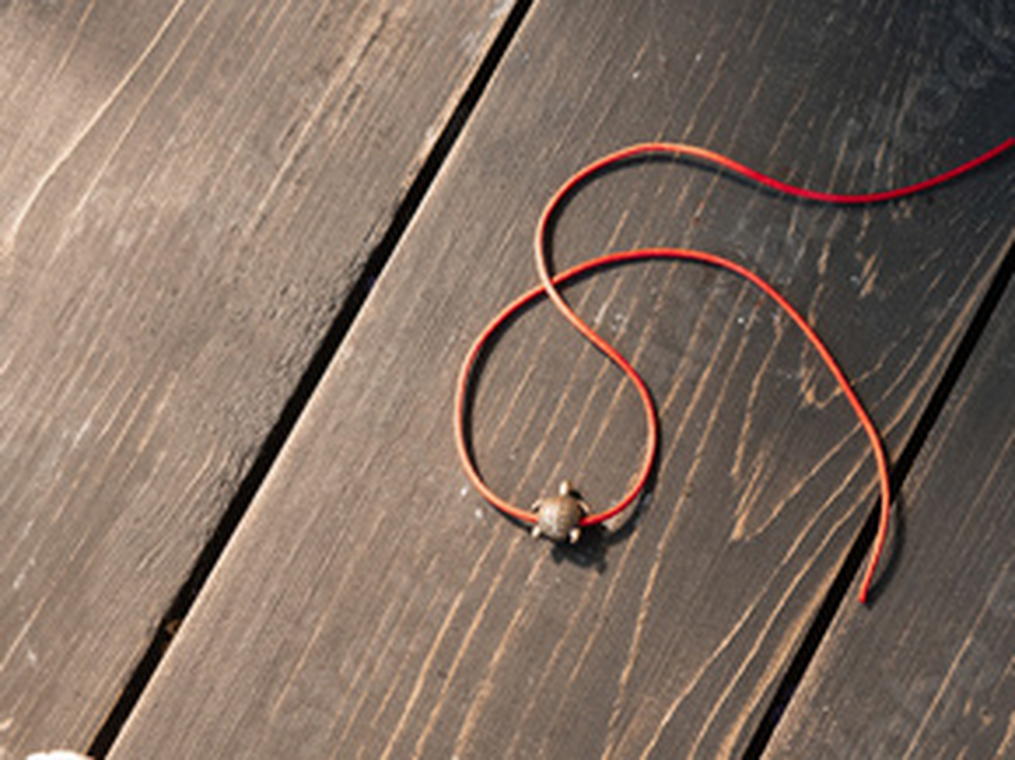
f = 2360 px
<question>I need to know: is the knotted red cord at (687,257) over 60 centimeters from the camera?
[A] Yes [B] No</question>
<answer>B</answer>
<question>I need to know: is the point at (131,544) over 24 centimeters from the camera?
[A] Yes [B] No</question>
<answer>A</answer>
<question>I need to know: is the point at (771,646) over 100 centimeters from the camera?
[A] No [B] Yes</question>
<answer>A</answer>
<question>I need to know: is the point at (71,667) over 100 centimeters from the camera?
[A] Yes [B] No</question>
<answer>B</answer>
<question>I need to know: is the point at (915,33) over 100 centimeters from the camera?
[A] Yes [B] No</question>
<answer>B</answer>
